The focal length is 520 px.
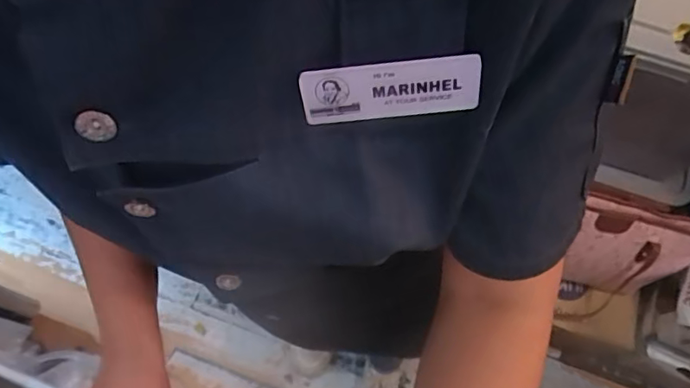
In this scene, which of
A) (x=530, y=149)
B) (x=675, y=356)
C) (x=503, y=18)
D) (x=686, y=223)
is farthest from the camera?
(x=675, y=356)

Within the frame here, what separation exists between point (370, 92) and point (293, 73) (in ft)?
0.109

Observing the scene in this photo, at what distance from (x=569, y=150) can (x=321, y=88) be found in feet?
0.415

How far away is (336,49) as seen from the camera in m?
0.219

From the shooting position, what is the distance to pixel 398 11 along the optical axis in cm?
21.0

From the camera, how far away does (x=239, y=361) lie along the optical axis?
1223mm

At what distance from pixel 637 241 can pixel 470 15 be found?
2.957 feet

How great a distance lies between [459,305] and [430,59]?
0.548ft

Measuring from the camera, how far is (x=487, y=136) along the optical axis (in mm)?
236

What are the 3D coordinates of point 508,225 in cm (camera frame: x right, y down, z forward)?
(8.5, 1.6, 26.9)

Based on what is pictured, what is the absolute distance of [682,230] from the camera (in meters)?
0.940

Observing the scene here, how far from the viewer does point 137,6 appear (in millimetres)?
200

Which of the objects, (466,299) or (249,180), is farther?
(466,299)

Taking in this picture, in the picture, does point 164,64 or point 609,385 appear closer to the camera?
point 164,64

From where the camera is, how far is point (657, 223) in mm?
931

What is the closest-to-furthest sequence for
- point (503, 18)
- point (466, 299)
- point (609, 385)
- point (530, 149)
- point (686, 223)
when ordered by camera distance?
point (503, 18) → point (530, 149) → point (466, 299) → point (686, 223) → point (609, 385)

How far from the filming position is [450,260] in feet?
1.101

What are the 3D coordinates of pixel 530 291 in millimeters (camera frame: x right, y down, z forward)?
(105, 55, 294)

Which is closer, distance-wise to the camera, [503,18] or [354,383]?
[503,18]

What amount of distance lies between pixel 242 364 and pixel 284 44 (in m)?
1.128

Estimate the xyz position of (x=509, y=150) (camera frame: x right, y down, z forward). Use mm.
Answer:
(77, -20, 243)

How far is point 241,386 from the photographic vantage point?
1212 millimetres
